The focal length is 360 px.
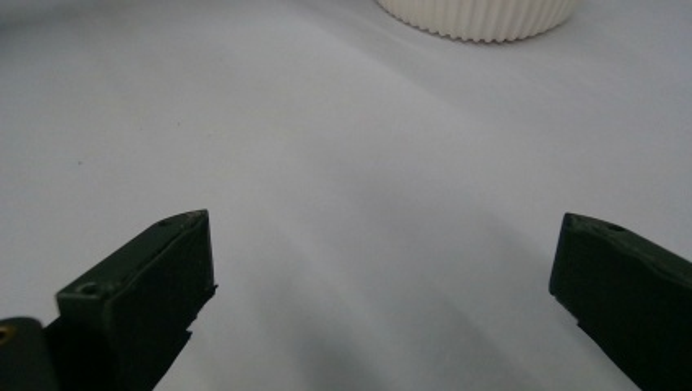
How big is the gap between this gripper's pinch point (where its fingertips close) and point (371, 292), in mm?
34

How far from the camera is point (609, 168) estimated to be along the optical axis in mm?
155

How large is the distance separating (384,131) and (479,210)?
6.3 centimetres

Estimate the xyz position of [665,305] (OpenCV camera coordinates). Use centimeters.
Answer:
(5.5, 1.9, 6.0)

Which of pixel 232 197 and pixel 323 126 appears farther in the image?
pixel 323 126

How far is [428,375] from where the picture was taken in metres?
0.111

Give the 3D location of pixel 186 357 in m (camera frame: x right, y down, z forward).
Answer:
(-0.054, 0.056, 0.121)

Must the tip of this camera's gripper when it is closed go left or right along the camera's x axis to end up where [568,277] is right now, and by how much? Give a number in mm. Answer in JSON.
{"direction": "right", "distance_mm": 43}

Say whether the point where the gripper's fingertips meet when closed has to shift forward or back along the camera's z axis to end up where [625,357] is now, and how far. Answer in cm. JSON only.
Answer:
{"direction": "back", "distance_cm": 4.4}

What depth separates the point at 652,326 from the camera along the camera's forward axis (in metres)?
0.063

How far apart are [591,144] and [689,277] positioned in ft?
0.414

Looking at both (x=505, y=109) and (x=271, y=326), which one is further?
(x=505, y=109)

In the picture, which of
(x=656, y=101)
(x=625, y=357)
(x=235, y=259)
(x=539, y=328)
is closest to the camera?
(x=625, y=357)

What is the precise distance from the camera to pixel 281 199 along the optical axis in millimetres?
159

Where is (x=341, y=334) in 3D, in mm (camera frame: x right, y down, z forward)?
(-1, 48, 121)

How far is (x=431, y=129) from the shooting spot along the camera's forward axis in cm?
17.9

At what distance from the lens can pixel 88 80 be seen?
231 millimetres

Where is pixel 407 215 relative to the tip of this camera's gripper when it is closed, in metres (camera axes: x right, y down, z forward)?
(0.017, 0.002, 0.037)

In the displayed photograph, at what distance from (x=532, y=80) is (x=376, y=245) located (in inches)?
5.38

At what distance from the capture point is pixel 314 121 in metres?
0.190

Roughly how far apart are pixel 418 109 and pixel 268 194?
3.57 inches

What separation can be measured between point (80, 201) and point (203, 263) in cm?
13.0

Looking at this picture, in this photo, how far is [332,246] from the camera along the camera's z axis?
14.3 cm

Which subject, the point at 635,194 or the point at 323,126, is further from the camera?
the point at 323,126

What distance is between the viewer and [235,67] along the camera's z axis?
228mm

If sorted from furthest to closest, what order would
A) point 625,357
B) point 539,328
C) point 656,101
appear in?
point 656,101 → point 539,328 → point 625,357
